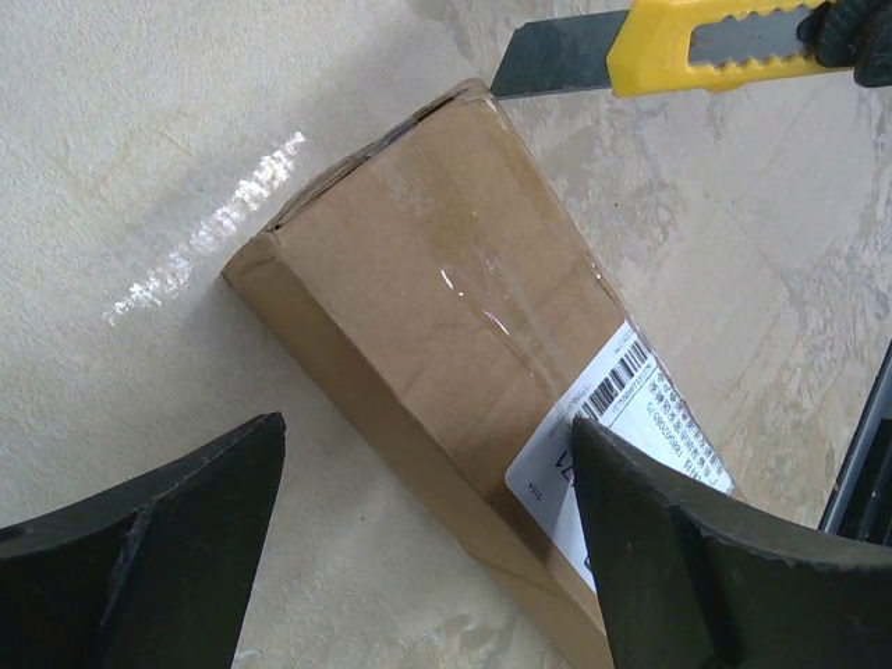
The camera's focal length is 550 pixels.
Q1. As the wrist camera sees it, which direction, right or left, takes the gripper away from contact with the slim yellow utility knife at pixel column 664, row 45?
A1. left

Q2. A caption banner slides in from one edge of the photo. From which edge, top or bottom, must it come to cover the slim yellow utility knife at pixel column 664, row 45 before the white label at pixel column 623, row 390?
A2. top

